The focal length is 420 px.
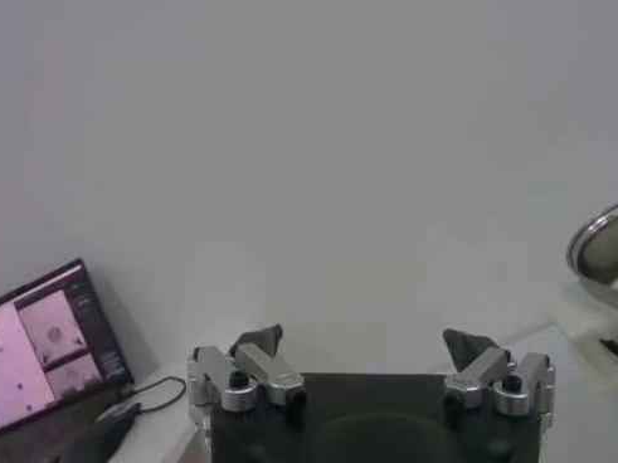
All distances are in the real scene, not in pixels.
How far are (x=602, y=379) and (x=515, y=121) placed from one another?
0.413 m

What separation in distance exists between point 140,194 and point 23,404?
18.99 inches

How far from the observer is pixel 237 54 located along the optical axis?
68.9 cm

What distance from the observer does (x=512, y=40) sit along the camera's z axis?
59.8cm

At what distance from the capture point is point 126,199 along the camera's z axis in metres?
0.779

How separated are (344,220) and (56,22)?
1.954 ft

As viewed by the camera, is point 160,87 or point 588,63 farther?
point 160,87

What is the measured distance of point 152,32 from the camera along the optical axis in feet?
2.335

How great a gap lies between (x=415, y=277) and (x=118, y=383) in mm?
579

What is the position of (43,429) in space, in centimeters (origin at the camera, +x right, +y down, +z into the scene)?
(-46.7, 35.0, 77.2)

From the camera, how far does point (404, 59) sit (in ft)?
2.087

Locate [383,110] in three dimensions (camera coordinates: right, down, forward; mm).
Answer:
(120, -194, 657)

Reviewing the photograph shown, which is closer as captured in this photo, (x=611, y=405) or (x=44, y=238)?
(x=611, y=405)

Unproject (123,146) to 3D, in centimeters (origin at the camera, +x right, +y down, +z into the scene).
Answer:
(-32.3, -14.9, 76.0)

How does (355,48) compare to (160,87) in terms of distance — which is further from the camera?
(160,87)

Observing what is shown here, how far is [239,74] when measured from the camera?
694 mm

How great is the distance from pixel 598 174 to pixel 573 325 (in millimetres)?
392

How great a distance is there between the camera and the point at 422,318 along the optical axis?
0.708 m

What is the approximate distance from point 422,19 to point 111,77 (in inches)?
20.80

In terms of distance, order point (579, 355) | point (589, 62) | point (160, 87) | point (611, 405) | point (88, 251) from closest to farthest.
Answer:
point (579, 355) → point (611, 405) → point (589, 62) → point (160, 87) → point (88, 251)

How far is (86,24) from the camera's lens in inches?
28.87

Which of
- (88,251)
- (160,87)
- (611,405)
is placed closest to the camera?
(611,405)

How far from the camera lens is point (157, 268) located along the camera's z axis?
793mm
